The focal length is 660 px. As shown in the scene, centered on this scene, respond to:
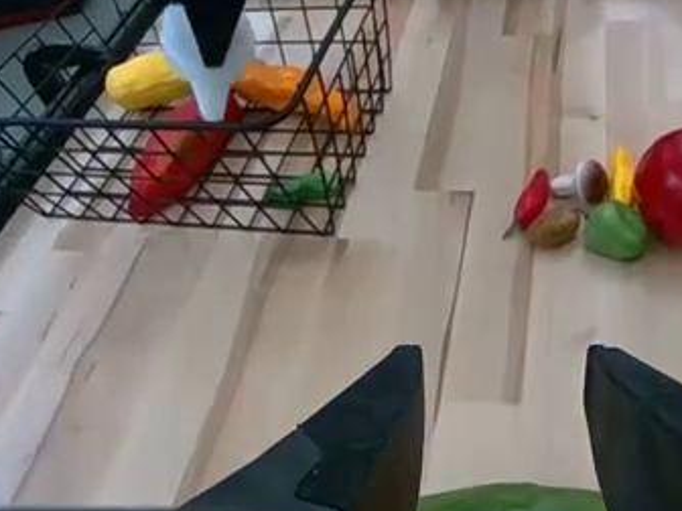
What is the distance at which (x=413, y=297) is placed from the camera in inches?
15.70

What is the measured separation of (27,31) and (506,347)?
289.1 centimetres

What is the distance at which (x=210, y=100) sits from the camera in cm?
43.5

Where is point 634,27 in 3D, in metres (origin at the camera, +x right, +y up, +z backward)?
(0.239, 0.188, -0.508)

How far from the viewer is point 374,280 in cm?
41.5

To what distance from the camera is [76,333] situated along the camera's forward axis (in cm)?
45.4

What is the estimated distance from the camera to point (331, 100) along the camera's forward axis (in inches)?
19.48

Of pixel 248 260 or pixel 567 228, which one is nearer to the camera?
pixel 567 228

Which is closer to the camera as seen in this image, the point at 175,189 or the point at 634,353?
the point at 634,353

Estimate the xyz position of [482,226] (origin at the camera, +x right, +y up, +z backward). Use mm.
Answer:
(92, 19, -419)

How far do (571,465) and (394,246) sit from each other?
17.9cm

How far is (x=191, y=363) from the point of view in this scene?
412mm

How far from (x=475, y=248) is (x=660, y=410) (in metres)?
0.34

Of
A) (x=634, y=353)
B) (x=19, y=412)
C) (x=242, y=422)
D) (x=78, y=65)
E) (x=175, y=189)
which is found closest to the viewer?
(x=634, y=353)

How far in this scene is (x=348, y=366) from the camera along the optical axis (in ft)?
1.25

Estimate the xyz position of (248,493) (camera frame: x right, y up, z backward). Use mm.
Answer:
(-8, -22, -63)

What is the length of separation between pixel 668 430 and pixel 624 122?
42.5 cm

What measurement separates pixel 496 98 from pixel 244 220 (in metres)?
0.21

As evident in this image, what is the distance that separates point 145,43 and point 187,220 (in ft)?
0.87

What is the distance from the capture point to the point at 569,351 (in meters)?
0.35

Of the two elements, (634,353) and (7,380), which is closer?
(634,353)

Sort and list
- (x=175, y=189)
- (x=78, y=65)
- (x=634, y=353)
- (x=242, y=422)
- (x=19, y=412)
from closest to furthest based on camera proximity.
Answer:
(x=634, y=353)
(x=242, y=422)
(x=19, y=412)
(x=175, y=189)
(x=78, y=65)

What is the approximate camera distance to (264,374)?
393 mm
